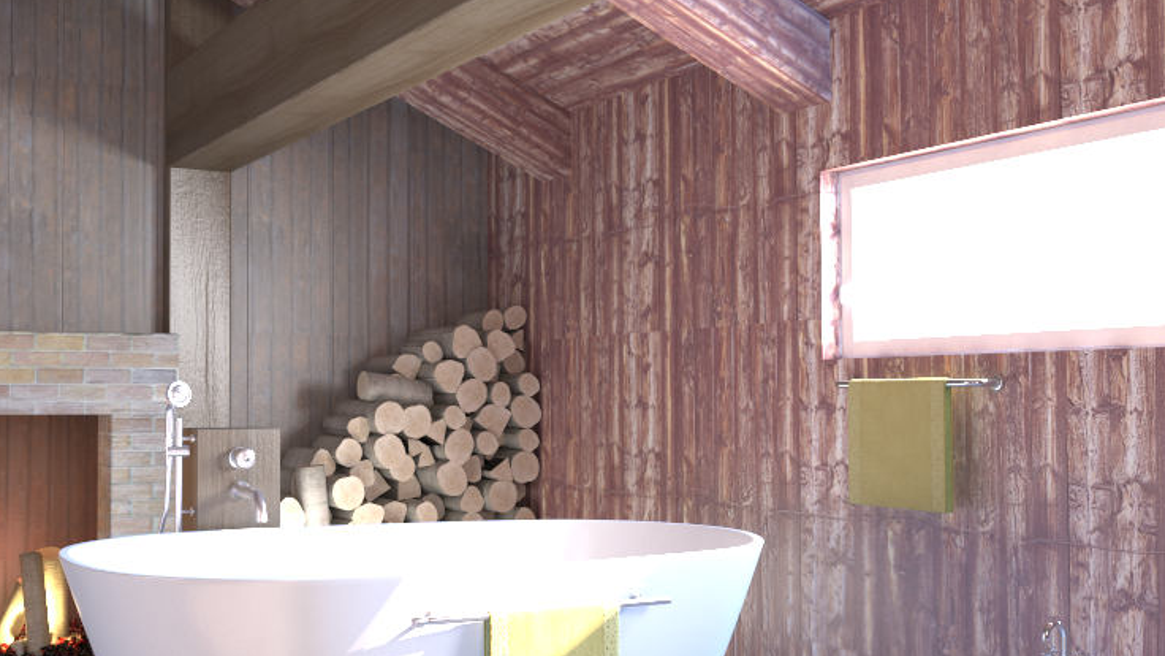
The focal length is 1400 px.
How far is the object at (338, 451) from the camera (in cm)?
573.5
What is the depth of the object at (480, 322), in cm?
607.7
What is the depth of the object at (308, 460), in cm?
573.4
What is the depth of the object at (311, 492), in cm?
551.1
